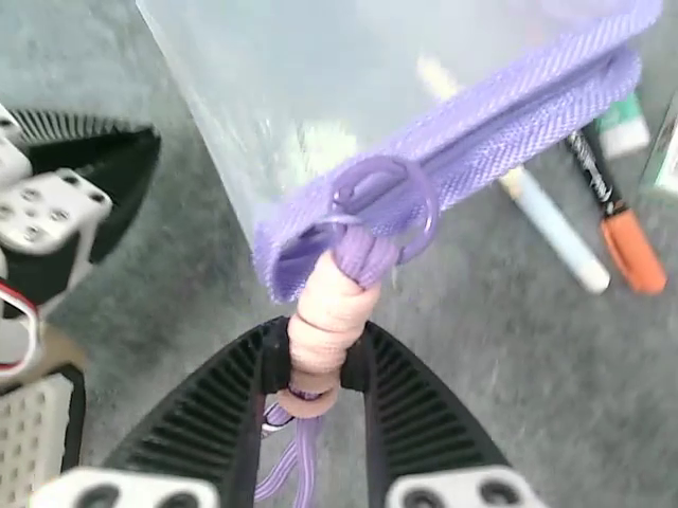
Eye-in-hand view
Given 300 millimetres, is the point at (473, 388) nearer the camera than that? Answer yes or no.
yes
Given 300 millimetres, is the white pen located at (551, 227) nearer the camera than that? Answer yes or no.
yes
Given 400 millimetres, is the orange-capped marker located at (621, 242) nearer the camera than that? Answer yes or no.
yes
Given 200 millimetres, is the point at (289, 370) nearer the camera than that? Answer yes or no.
yes
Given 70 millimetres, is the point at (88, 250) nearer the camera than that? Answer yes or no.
no
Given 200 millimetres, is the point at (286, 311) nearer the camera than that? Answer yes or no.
no
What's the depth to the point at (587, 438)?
234 millimetres
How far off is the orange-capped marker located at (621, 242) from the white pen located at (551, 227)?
34 millimetres
